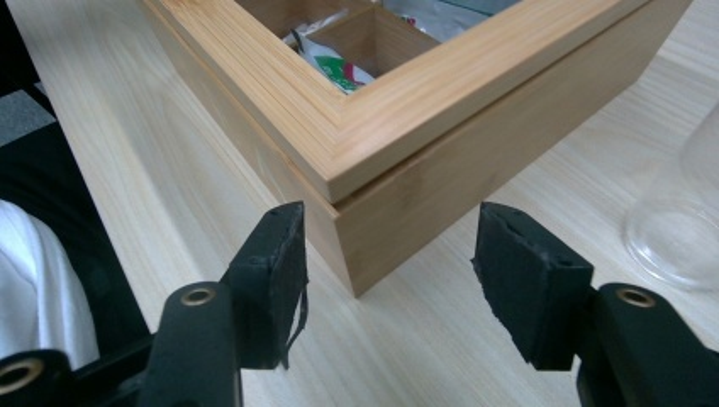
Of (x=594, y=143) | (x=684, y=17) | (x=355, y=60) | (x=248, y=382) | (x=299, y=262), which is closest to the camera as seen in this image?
(x=299, y=262)

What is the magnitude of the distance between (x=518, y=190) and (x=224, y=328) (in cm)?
17.8

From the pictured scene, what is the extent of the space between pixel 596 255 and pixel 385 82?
0.136m

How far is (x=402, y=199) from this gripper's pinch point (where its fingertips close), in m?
0.022

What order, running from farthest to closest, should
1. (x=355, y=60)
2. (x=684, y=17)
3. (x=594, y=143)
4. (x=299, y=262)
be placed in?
1. (x=684, y=17)
2. (x=594, y=143)
3. (x=355, y=60)
4. (x=299, y=262)

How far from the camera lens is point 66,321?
21.7cm

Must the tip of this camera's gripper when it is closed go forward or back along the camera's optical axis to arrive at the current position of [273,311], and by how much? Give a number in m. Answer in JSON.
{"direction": "back", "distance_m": 0.041}

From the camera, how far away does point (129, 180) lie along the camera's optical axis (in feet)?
0.735

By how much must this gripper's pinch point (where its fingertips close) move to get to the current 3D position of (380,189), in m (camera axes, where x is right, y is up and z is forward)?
(-0.002, 0.011, 0.004)

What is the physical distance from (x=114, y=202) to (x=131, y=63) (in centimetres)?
13.8

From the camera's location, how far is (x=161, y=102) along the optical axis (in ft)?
0.858

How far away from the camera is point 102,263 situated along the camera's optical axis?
0.259 meters

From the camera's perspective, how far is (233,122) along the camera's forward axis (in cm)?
18.4

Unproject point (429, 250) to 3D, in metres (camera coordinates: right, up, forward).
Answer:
(0.035, -0.023, 0.183)

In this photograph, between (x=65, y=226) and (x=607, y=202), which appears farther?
(x=65, y=226)

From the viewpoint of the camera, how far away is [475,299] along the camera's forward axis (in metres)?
0.168

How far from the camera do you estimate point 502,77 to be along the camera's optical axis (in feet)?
0.379

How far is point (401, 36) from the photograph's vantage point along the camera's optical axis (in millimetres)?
164

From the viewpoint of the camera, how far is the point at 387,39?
0.172m

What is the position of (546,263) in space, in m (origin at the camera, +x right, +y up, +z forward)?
(0.036, -0.011, 0.069)

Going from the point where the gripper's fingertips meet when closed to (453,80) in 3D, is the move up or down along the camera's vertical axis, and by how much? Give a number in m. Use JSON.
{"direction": "up", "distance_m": 0.044}

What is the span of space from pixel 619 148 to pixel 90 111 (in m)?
0.347

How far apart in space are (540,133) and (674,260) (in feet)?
0.262

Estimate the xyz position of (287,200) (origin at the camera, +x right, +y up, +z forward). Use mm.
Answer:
(-35, 1, 179)

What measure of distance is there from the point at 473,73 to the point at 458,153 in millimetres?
30

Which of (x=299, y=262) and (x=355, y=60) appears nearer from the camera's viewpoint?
(x=299, y=262)

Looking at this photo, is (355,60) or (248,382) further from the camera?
(355,60)
